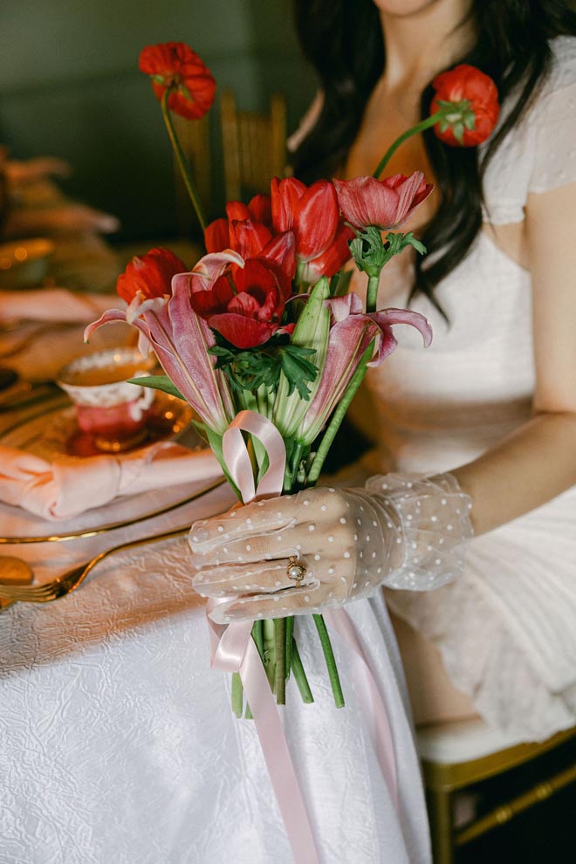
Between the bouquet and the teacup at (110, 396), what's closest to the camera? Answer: bouquet
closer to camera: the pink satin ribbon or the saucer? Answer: pink satin ribbon
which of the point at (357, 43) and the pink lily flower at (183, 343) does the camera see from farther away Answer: point at (357, 43)
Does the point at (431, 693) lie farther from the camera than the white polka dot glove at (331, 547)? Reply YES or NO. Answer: YES
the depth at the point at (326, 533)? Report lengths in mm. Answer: 751
